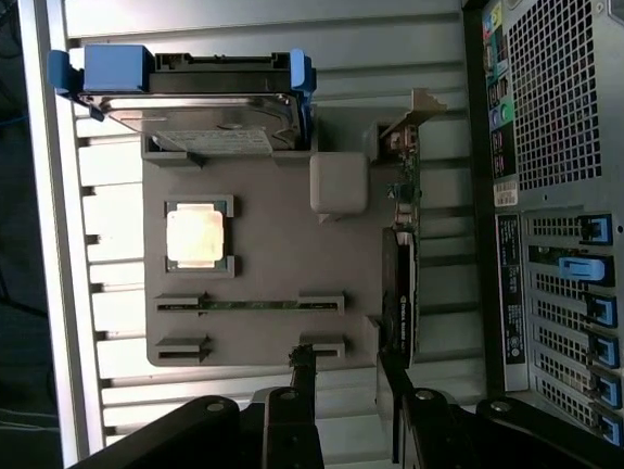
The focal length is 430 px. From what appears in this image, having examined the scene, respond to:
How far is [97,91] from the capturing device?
19.5cm

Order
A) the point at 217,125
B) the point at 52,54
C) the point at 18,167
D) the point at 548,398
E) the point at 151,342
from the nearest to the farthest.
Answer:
the point at 52,54
the point at 217,125
the point at 548,398
the point at 151,342
the point at 18,167

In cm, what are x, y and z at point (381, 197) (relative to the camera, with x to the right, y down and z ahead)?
(5.6, -3.0, 34.5)

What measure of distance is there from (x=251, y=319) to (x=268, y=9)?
0.252m

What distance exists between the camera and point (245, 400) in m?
0.351

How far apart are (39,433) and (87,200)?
1191mm

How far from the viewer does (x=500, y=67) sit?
30.4cm

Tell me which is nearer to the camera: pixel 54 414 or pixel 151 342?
pixel 151 342

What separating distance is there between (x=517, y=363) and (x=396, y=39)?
0.912 ft

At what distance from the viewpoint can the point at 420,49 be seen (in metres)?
0.346

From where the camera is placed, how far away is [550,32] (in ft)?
0.784

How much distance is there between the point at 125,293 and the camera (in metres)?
0.354

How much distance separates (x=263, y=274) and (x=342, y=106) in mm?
149

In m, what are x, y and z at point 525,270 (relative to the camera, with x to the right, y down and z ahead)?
(0.167, 0.029, 0.327)

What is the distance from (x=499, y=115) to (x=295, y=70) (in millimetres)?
193

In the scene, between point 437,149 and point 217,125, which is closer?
point 217,125

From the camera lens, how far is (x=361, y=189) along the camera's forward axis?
0.673ft

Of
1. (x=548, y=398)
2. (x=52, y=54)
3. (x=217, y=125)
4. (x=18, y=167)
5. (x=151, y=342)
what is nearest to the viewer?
(x=52, y=54)

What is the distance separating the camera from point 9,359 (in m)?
1.198

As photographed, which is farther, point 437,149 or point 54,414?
point 54,414

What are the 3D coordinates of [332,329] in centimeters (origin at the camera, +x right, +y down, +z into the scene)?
(1.7, 7.7, 34.5)

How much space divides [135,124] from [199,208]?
0.351 ft

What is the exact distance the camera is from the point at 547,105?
0.828 feet
